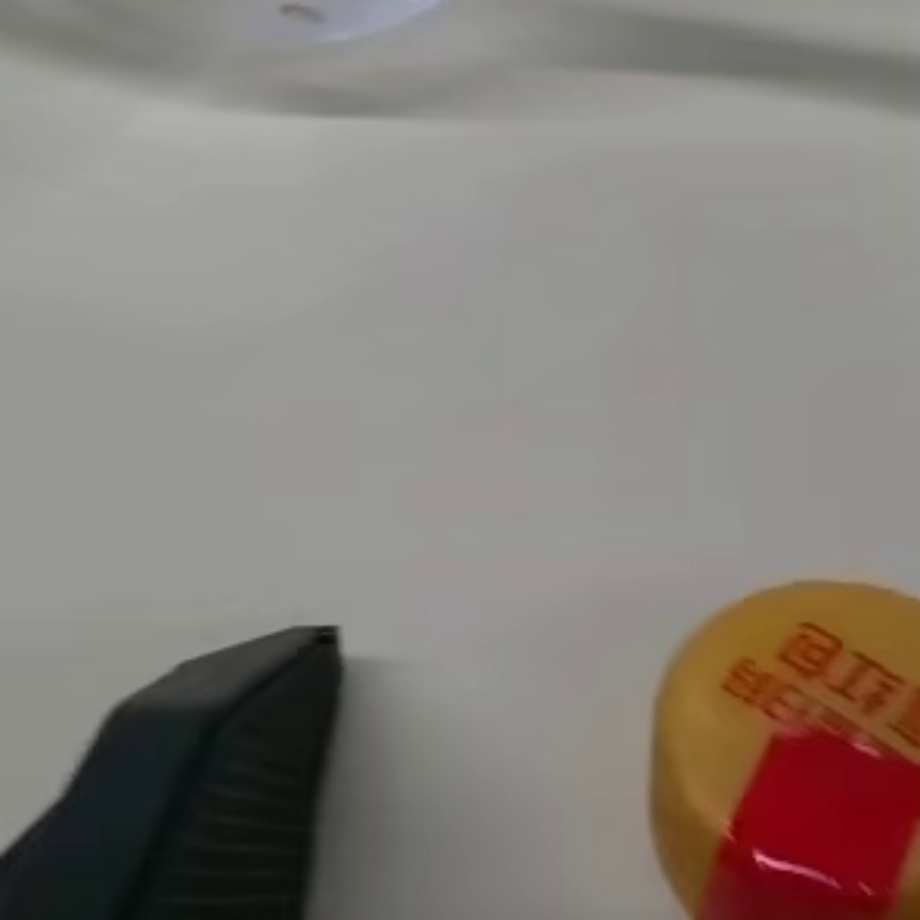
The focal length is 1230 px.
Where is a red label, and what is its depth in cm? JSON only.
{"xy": [831, 813], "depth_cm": 8.5}
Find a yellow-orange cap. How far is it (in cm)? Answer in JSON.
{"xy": [847, 748], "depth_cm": 8.8}
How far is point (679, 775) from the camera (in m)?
0.087
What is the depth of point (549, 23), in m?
0.164
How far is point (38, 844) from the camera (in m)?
0.065
